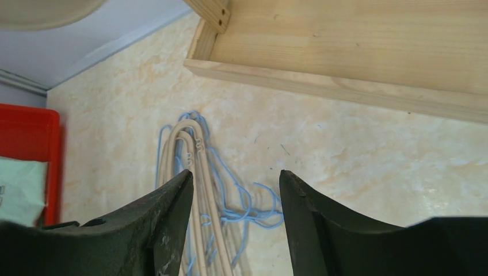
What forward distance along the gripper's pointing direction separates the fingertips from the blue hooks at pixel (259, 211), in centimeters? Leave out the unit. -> 9.3
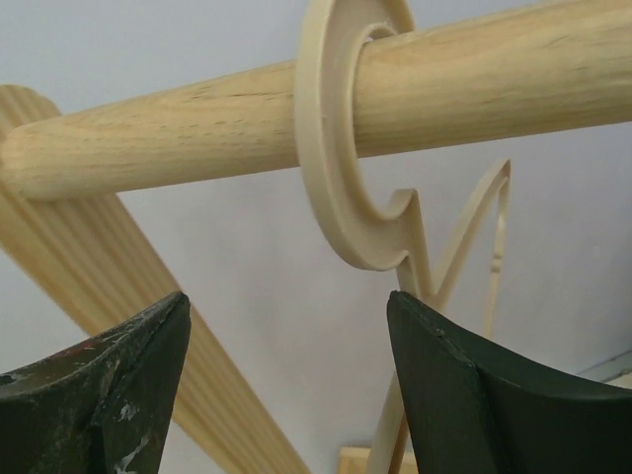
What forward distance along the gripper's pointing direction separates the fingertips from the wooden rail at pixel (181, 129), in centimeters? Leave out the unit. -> 1.8
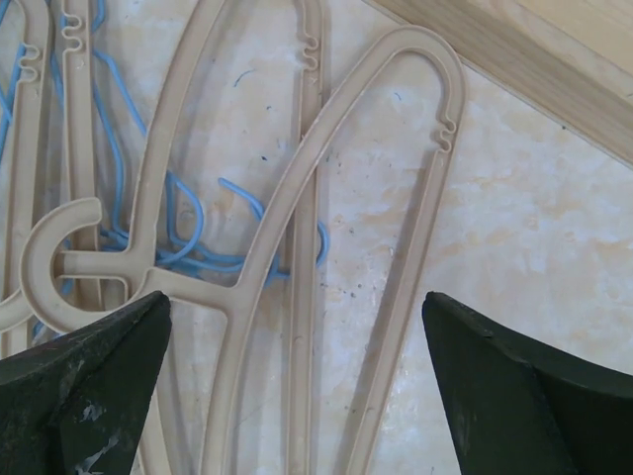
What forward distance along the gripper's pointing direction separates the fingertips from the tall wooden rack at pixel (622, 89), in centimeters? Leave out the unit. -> 15.4
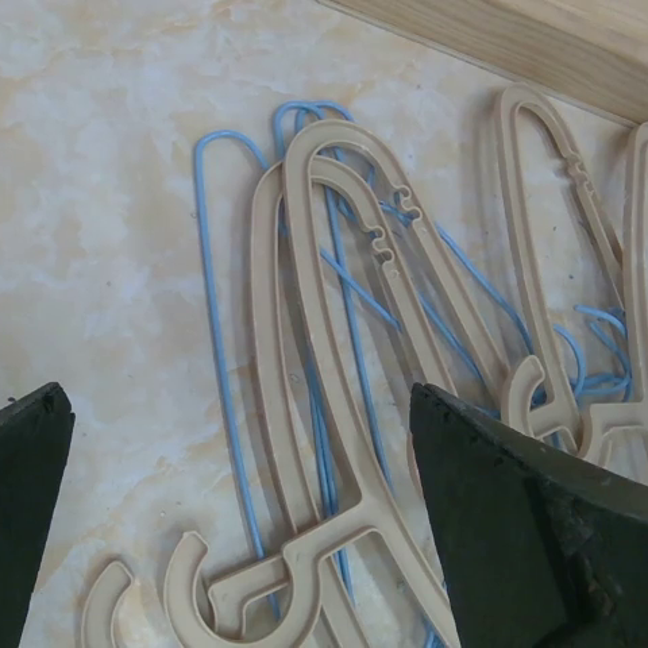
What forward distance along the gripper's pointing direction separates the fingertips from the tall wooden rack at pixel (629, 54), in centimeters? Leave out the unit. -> 30.0
